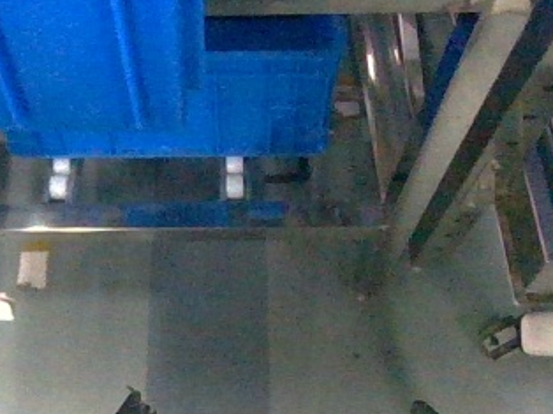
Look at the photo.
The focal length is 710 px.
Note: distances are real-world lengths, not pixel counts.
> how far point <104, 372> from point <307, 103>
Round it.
19 in
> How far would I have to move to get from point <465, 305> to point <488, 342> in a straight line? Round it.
3 in
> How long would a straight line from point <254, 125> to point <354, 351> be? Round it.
15 in
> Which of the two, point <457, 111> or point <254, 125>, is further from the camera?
point <254, 125>
